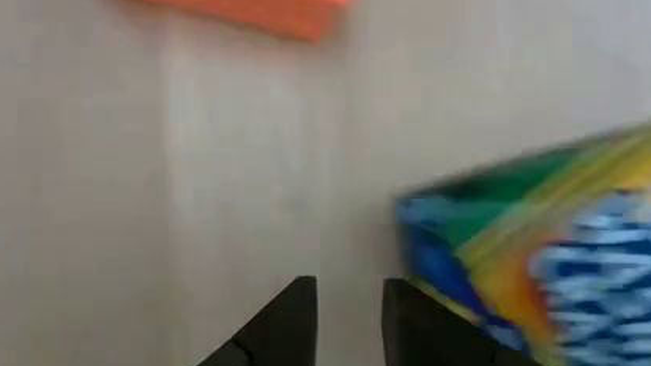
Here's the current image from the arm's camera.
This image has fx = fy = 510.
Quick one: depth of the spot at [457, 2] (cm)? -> 14.4 cm
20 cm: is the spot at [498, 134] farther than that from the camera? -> No
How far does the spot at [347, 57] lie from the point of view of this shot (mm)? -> 135 mm
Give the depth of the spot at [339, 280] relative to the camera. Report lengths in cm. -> 12.6 cm
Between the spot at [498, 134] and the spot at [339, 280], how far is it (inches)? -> 2.3 in
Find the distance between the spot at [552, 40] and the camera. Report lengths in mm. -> 149 mm
